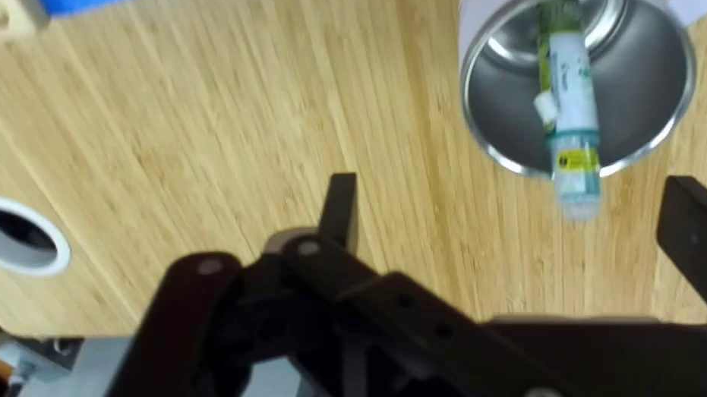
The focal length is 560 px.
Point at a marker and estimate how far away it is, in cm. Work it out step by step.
Position in the image: (572, 100)
Endpoints: (538, 113), (595, 104)
Size in pixels = √((595 - 538)² + (113 - 104)²) = 58 px
True size ≈ 2.4 cm
Depth = focal length × true size / size in pixels = 560 × 2.4 / 58 = 23.2 cm
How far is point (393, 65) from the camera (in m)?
0.34
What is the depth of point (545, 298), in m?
0.46
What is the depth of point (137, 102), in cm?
38.1
